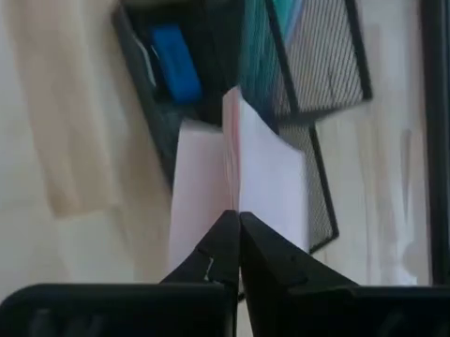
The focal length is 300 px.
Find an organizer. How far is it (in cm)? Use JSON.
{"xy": [269, 34], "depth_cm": 20.2}
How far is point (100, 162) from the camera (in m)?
0.208
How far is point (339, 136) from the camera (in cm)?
29.7
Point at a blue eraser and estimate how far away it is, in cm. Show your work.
Position in the image: (182, 80)
Edges: (163, 25), (189, 102)
Apparent span = √((189 − 163)² + (102 − 25)²) = 81 px
Actual span ≈ 5.4 cm
Depth = focal length × actual span / apparent span = 300 × 5.4 / 81 = 20.0 cm
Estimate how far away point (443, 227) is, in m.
0.364
